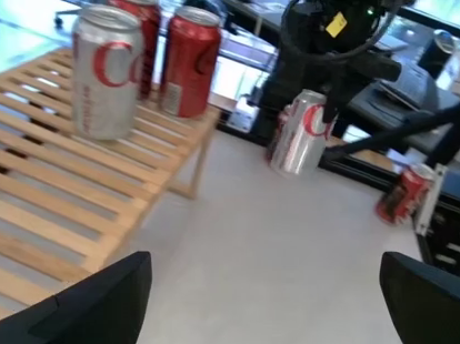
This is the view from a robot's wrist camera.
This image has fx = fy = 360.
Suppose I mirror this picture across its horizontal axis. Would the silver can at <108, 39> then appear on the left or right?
Left
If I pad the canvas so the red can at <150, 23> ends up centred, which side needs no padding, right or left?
Right
